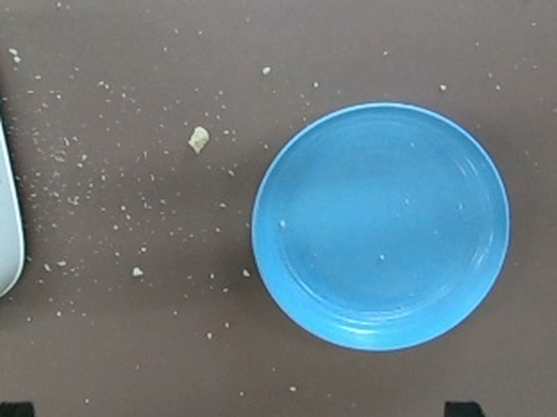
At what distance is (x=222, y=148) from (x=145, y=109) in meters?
0.067

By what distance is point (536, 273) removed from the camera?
1.846ft

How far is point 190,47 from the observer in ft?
1.713

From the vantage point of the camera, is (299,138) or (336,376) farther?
(336,376)

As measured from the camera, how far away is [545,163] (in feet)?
1.769

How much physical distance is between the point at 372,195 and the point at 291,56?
0.410 ft

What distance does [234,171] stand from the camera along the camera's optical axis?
547mm

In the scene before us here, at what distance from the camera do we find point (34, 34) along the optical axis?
52.2 centimetres

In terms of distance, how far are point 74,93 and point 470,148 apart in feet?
1.006

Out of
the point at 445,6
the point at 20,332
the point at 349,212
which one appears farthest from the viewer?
the point at 20,332

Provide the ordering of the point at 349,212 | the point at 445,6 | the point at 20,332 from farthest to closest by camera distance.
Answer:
the point at 20,332 → the point at 349,212 → the point at 445,6

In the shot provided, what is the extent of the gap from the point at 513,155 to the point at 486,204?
0.045 metres

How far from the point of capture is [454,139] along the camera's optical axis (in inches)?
20.43

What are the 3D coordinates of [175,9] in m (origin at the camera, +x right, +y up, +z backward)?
(-0.078, 0.151, -0.515)

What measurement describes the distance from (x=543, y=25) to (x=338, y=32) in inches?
6.14

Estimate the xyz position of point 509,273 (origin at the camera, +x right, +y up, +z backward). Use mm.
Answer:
(187, -52, -563)

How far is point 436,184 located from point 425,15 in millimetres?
130

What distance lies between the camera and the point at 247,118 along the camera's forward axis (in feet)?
1.757

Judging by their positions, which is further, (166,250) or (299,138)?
(166,250)

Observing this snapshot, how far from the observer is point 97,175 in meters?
0.550

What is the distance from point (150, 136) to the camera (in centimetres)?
54.1

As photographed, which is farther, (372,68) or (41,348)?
(41,348)

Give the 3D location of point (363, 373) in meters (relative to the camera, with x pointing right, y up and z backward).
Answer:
(0.071, -0.137, -0.589)
